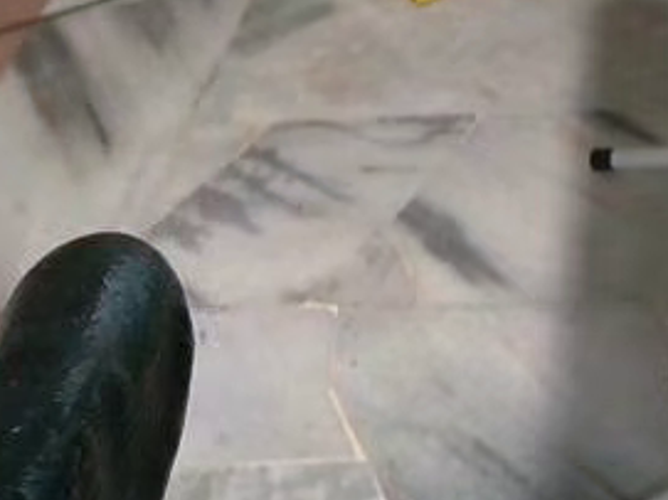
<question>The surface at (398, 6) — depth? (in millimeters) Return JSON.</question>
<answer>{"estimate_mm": 1375}</answer>
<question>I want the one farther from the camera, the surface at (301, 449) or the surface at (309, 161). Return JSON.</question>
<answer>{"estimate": "surface at (309, 161)"}</answer>
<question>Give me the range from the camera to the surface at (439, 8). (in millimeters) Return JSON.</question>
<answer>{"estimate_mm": 1360}</answer>
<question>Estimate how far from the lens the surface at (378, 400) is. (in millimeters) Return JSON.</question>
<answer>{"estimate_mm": 968}</answer>
